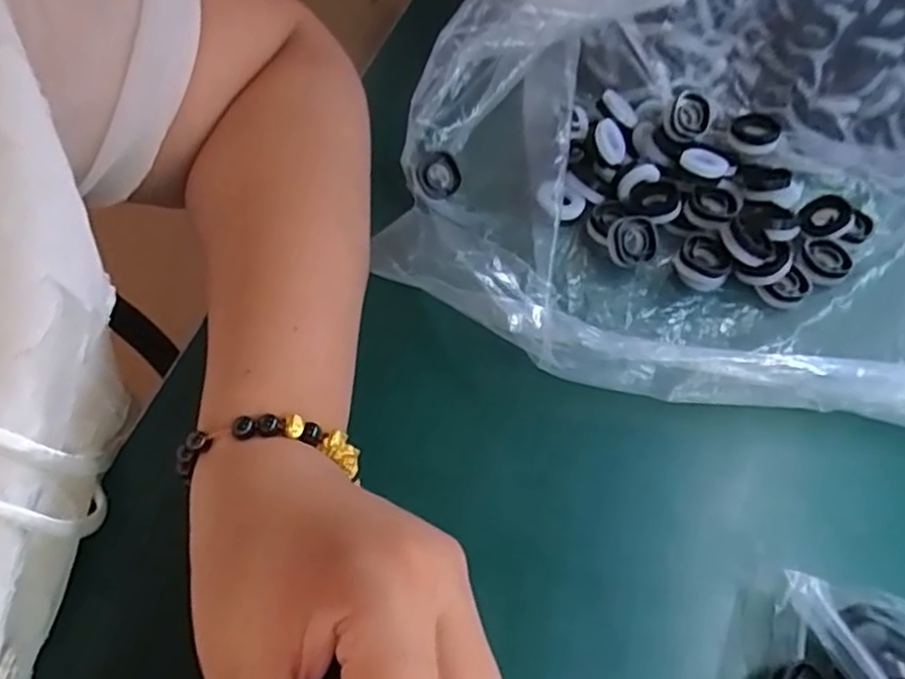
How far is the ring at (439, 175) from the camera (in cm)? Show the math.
Edges: (439, 151), (439, 200)
True size ≈ 2.8 cm
Size in pixels = 200 − 151 = 49 px
Focal length ≈ 670 px
Depth = focal length × true size / size in pixels = 670 × 2.8 / 49 = 38.3 cm
